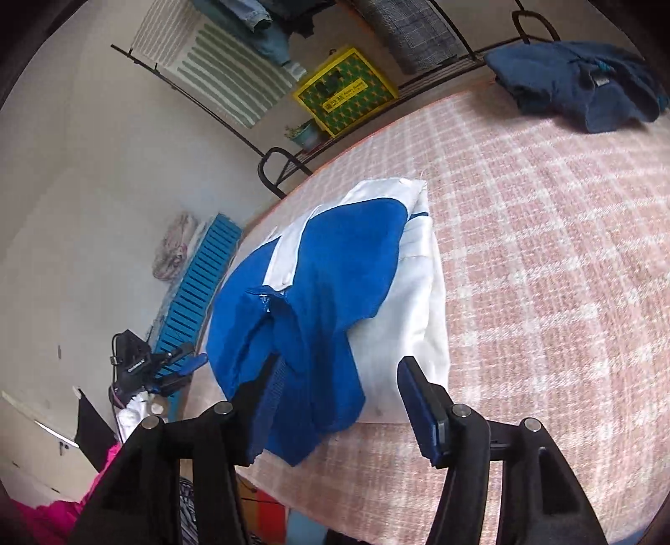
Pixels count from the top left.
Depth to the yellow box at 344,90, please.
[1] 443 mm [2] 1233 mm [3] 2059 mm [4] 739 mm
4
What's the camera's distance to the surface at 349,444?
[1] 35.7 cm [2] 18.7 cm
2
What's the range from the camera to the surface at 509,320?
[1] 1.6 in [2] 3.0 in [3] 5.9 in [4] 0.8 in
3
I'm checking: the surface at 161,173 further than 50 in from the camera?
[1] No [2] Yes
2
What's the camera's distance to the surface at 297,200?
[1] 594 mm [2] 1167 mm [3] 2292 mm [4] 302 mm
1
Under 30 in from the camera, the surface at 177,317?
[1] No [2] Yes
1
